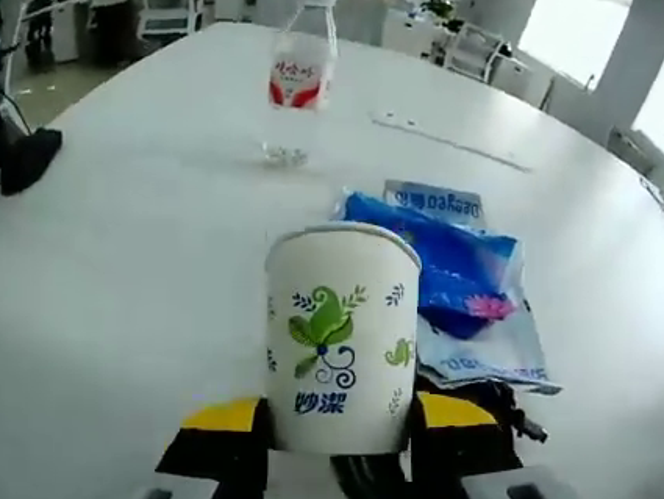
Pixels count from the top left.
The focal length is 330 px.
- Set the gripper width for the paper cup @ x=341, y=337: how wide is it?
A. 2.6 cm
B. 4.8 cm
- B
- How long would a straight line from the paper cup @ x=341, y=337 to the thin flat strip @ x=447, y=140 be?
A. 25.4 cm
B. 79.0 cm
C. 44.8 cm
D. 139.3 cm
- C
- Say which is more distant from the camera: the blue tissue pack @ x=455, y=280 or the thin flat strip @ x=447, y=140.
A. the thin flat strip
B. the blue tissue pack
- A
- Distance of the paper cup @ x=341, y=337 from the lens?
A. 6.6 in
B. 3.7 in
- B
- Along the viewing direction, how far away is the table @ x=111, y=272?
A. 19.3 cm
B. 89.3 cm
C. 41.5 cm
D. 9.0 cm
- A
